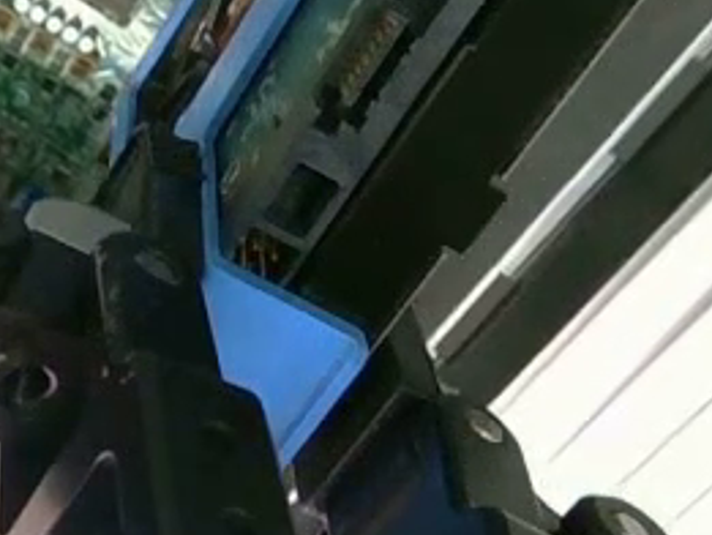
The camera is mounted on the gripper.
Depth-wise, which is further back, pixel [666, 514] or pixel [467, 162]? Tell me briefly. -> I think pixel [666, 514].
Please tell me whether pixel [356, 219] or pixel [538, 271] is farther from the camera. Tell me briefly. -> The more distant is pixel [538, 271].
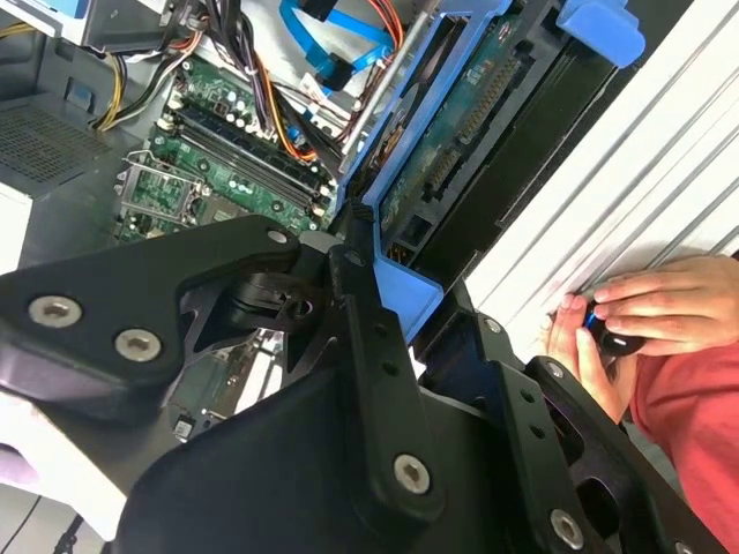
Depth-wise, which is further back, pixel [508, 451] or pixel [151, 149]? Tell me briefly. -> I think pixel [151, 149].
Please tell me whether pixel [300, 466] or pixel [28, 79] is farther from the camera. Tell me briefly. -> The more distant is pixel [28, 79].
